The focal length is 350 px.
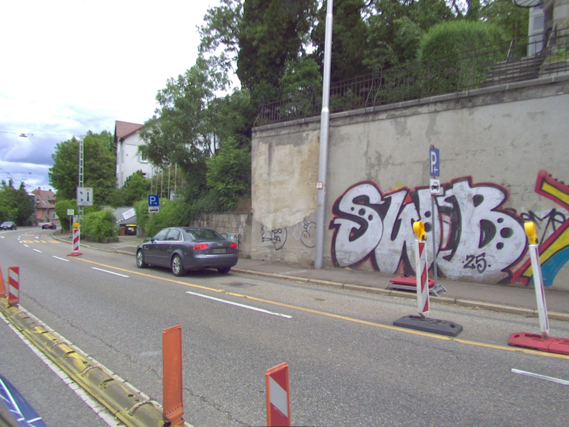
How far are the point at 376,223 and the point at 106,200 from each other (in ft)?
146

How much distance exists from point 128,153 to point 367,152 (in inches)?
2176

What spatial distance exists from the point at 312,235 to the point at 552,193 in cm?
626

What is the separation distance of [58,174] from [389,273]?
49.2 meters

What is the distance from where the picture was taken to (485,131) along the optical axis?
315 inches

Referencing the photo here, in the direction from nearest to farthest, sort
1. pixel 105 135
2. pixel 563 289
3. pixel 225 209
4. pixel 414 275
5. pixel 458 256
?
pixel 563 289 → pixel 458 256 → pixel 414 275 → pixel 225 209 → pixel 105 135

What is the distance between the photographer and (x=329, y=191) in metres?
10.8

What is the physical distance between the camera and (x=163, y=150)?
707 inches

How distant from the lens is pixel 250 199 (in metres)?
13.7

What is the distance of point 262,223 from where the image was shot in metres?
12.9

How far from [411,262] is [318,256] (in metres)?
2.74

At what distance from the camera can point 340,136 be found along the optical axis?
1055 cm

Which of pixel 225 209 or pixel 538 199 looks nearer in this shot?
pixel 538 199

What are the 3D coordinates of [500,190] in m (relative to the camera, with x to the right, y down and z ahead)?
(4.78, -0.49, 7.83)

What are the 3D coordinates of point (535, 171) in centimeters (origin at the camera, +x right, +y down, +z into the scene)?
(526, -85, 740)

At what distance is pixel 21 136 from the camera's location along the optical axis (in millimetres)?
29072

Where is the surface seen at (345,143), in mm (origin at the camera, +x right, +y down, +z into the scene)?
(1790, -1996, 10428)

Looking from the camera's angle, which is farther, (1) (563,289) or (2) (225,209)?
(2) (225,209)

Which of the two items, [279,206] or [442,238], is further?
[279,206]

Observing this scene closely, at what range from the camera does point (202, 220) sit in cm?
1600

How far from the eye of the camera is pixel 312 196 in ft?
37.2

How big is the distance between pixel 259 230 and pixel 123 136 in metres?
56.0

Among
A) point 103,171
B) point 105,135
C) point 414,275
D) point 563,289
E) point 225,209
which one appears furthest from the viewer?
point 105,135
